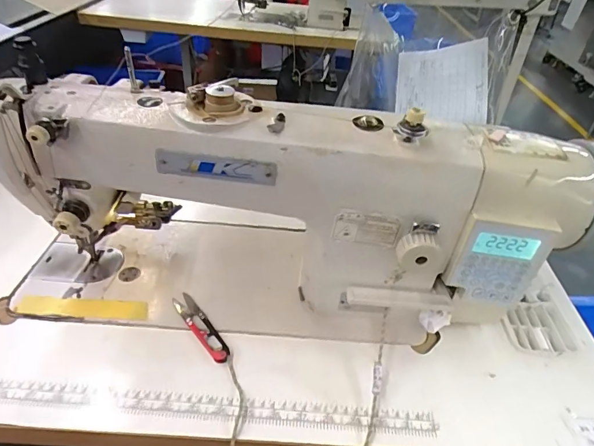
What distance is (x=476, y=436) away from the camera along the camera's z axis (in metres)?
0.367

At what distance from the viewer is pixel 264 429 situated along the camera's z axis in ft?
1.204

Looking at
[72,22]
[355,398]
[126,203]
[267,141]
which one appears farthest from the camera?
[72,22]

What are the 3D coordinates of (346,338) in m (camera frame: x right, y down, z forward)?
(0.057, 0.131, 0.448)

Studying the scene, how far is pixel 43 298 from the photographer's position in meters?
0.458

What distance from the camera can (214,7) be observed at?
1561 millimetres

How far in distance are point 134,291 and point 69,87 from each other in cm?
23.1

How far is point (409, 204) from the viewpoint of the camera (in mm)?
363

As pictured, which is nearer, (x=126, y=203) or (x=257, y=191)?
(x=257, y=191)

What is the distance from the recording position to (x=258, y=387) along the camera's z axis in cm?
39.7

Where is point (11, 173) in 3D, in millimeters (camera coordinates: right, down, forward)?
(-265, -46, 383)

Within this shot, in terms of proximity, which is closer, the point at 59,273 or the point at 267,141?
the point at 267,141

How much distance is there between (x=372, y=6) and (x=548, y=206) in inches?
13.95

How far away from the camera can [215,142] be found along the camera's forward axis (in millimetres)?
350

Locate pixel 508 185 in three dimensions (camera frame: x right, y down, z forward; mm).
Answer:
(190, -33, 349)

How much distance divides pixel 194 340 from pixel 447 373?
0.274 meters

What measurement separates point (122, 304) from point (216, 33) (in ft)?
3.988

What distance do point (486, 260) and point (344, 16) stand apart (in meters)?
1.362

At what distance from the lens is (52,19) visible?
1.481 metres

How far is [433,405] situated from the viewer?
15.38 inches

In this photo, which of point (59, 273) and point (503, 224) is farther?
point (59, 273)

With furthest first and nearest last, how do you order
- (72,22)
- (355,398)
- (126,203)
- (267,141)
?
(72,22)
(126,203)
(355,398)
(267,141)

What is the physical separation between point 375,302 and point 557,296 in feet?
0.910
